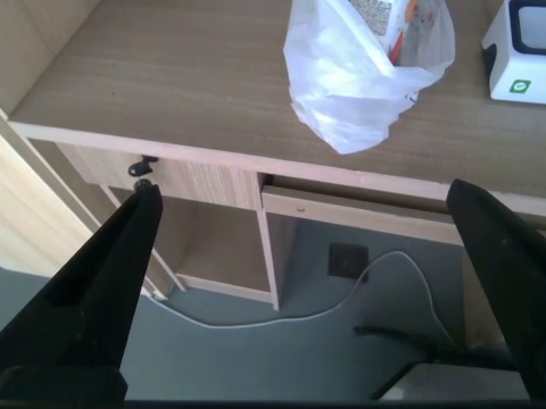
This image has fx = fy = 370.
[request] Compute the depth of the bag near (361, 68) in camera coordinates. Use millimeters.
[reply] The camera is separated from the bag near (361, 68) by 321 millimeters.
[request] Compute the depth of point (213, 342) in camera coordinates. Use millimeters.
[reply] The camera is separated from point (213, 342) by 993 millimeters.
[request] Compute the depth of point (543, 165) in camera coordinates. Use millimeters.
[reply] The camera is separated from point (543, 165) by 394 millimeters.
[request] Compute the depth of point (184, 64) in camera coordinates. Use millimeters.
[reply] The camera is separated from point (184, 64) by 494 millimeters.
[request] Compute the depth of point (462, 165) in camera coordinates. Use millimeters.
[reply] The camera is separated from point (462, 165) by 396 millimeters.
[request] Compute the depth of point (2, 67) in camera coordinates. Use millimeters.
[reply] The camera is separated from point (2, 67) by 452 millimeters.
